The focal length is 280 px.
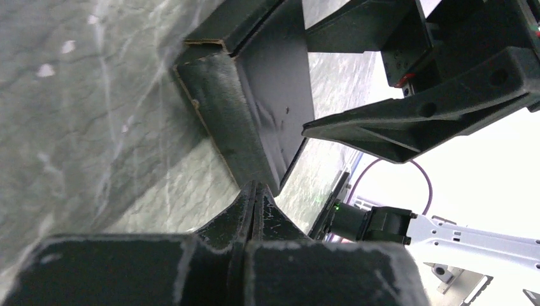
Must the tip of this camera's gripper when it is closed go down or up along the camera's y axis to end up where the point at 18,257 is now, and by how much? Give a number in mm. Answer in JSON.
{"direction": "down", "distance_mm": 19}

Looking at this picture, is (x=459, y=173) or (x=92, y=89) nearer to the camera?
(x=92, y=89)

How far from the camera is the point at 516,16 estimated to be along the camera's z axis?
13.1 centimetres

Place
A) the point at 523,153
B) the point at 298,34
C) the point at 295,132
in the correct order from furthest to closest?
the point at 523,153 → the point at 295,132 → the point at 298,34

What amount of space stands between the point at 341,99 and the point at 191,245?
0.401 metres

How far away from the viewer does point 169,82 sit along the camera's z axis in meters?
0.133

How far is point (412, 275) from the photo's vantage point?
32 millimetres

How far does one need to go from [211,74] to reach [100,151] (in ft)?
0.192

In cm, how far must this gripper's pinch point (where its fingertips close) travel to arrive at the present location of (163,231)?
6.2

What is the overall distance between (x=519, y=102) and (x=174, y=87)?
0.164m

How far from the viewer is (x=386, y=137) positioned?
18.3cm

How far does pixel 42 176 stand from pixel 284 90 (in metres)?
0.133

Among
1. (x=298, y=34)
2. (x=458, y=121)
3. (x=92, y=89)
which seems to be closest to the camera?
(x=92, y=89)

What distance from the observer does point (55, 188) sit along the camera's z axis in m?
0.102

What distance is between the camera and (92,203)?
116 mm

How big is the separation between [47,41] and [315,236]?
449 mm

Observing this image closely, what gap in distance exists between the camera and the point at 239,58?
12.8 centimetres

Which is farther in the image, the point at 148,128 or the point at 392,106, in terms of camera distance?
the point at 392,106

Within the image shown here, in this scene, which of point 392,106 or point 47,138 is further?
point 392,106

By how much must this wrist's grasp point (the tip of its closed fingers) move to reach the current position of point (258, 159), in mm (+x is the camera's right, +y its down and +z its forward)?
(-1, -15, 26)

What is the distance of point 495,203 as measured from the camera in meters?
0.650

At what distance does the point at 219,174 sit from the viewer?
190 mm

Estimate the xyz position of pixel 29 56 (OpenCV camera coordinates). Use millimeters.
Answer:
(-75, -31, 85)

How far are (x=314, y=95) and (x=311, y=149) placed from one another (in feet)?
0.241

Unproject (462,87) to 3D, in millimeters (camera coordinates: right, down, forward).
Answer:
(98, -34, 138)

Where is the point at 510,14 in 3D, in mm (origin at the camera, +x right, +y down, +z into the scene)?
(117, -68, 133)

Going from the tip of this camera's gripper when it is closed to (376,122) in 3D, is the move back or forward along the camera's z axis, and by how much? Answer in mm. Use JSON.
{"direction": "forward", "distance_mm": 26}
